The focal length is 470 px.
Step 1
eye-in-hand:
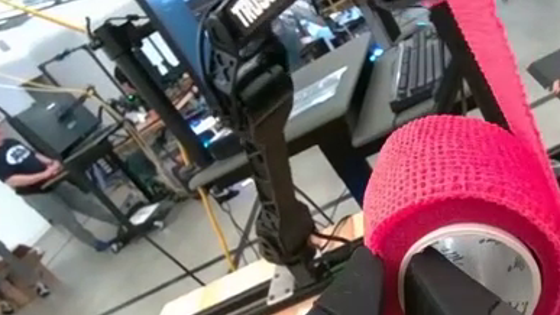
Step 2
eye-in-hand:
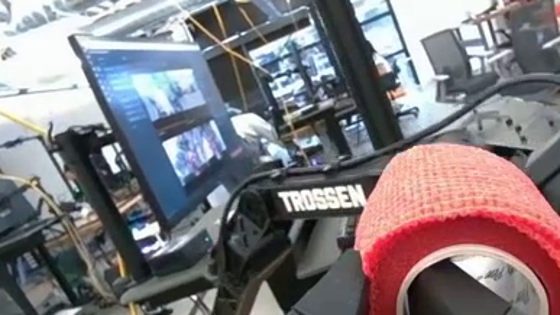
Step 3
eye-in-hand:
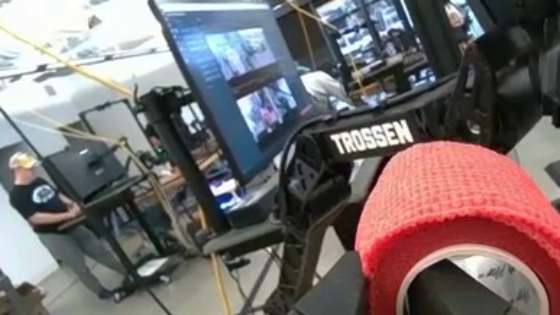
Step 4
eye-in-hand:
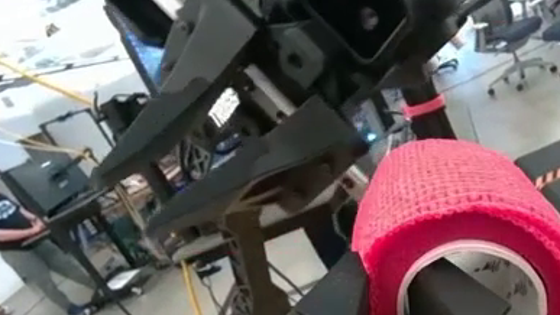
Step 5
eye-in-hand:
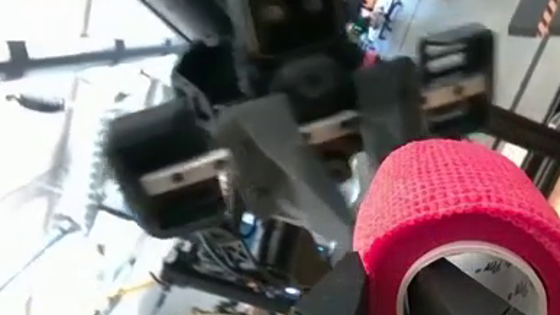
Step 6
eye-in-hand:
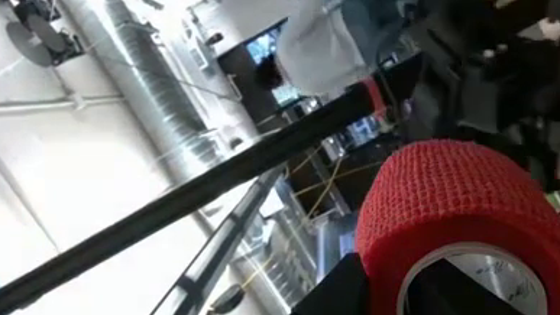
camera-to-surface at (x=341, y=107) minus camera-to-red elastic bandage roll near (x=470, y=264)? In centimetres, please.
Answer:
About 53.2 centimetres.
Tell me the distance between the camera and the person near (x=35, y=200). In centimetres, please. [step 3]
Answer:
About 399.1 centimetres.
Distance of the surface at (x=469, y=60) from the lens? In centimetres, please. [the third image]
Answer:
About 27.5 centimetres.
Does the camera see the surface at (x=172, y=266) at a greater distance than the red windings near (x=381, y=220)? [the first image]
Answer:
Yes.
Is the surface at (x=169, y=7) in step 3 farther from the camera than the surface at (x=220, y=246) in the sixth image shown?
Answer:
No.
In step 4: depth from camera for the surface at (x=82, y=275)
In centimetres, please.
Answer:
About 421.2 centimetres.
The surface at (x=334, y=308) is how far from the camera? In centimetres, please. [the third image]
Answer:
About 7.0 centimetres.
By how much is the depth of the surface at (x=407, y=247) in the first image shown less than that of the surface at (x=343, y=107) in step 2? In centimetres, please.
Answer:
359.2 centimetres.
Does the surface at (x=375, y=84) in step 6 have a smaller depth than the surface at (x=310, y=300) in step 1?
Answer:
Yes.
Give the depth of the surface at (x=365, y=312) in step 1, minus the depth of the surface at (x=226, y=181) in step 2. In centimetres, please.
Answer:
-132.1 centimetres.
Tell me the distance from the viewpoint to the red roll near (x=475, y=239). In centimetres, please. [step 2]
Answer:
About 10.1 centimetres.
